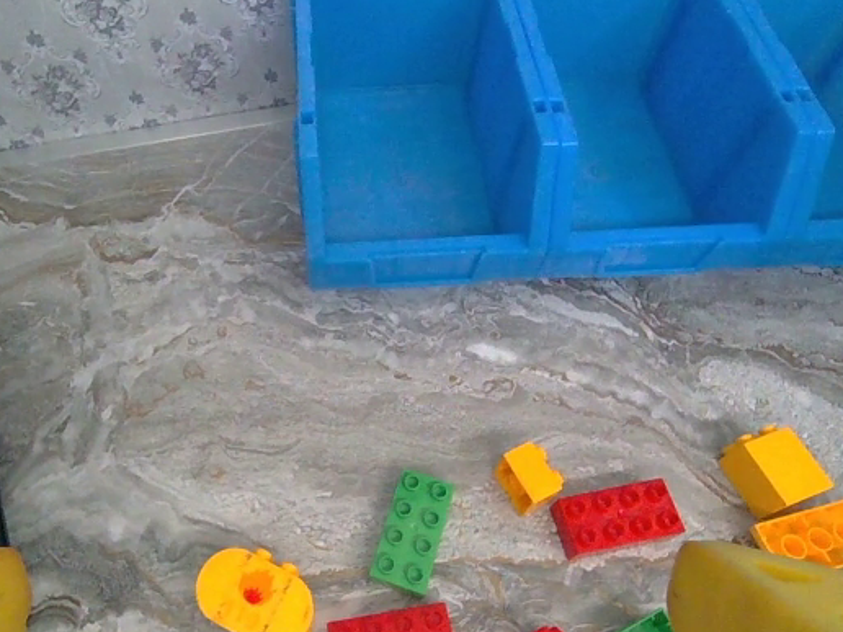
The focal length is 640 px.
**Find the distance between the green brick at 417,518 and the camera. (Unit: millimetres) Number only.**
359

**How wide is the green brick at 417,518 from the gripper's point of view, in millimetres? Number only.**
30

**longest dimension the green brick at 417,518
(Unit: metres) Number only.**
0.063

